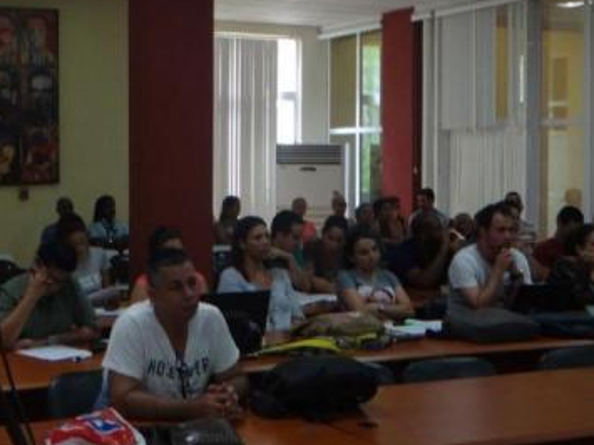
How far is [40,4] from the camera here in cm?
1007

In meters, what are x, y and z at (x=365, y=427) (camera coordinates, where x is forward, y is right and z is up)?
(3.29, 0.22, -0.66)

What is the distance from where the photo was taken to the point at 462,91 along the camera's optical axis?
12.4 meters

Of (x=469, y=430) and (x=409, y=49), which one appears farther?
(x=409, y=49)

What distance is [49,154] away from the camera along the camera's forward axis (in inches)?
401

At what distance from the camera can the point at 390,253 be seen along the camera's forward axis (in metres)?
7.76

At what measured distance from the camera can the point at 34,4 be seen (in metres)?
10.0

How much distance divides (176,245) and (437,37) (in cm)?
809

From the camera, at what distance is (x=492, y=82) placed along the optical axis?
39.4ft

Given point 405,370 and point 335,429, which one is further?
point 405,370

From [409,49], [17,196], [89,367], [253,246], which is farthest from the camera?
[409,49]

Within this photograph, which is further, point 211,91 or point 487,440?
point 211,91

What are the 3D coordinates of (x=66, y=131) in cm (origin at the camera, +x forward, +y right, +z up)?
(1030, -245, 97)

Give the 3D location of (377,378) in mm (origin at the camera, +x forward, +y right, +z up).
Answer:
(3567, 277, -547)

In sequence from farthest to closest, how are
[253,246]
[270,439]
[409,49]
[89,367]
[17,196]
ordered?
1. [409,49]
2. [17,196]
3. [253,246]
4. [89,367]
5. [270,439]

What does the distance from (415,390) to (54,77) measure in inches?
287

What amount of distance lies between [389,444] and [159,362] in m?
0.88

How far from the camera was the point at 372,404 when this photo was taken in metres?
3.62

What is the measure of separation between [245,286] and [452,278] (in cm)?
130

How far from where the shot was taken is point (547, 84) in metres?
11.6

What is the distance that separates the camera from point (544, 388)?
156 inches

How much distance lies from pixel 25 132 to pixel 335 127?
5.63 metres

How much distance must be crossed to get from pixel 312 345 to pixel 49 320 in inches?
56.2
